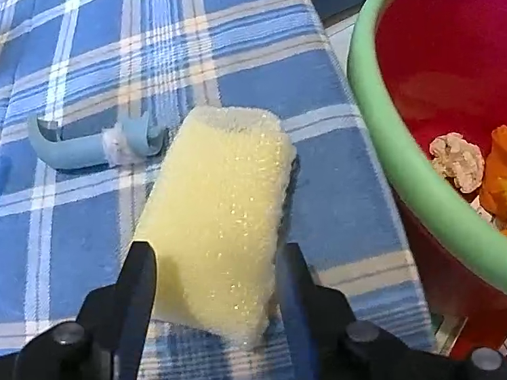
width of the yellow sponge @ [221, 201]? Close to 50 mm.
